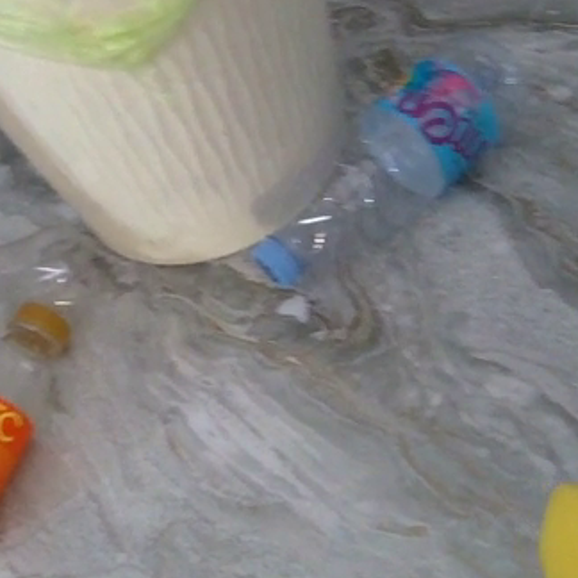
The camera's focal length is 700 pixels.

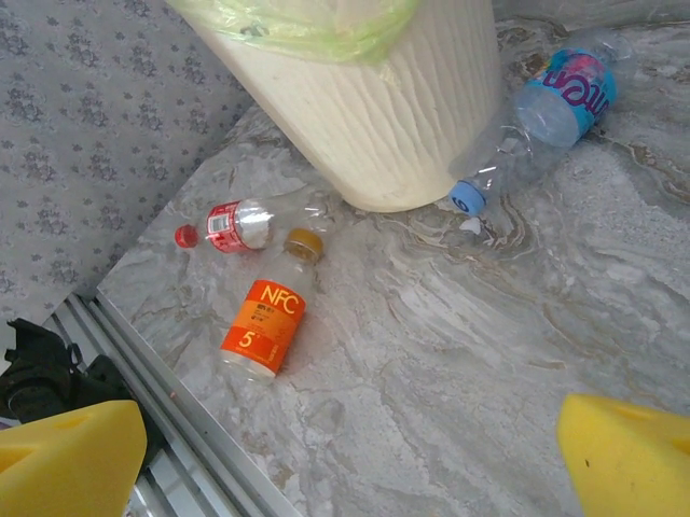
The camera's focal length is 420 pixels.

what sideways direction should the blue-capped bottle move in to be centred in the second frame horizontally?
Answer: Left
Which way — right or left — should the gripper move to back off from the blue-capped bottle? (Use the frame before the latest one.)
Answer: Left
